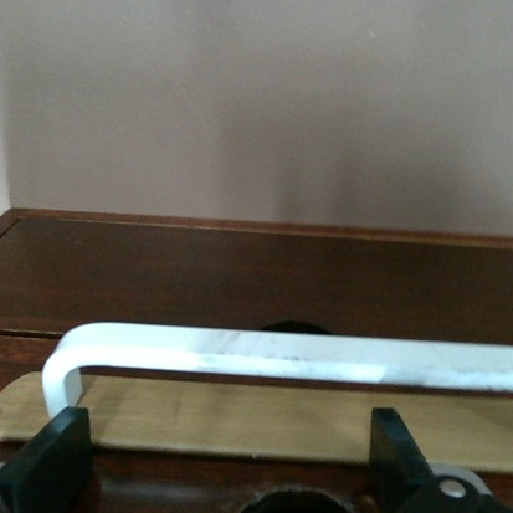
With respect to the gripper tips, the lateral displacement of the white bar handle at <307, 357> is 2.5cm right.
